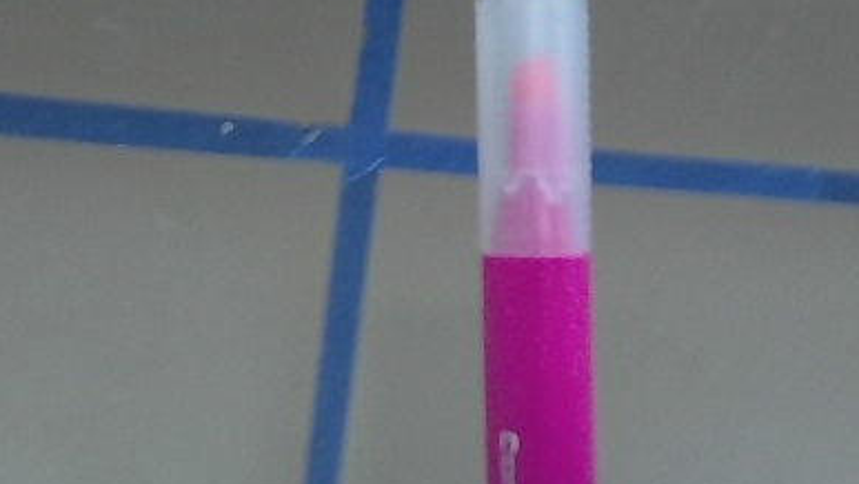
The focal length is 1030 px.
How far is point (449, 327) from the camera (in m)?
0.283
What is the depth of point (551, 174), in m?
0.131
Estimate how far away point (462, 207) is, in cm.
27.7
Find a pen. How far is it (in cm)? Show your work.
Location: (531, 27)
Endpoints: (484, 357), (590, 355)
Size in the image = sqrt((590 - 484)**2 + (357 - 355)**2) = 106 px
Real size ~ 1.3 cm
Distance from the camera = focal length * real size / size in the image = 1030 * 1.3 / 106 = 12.6 cm
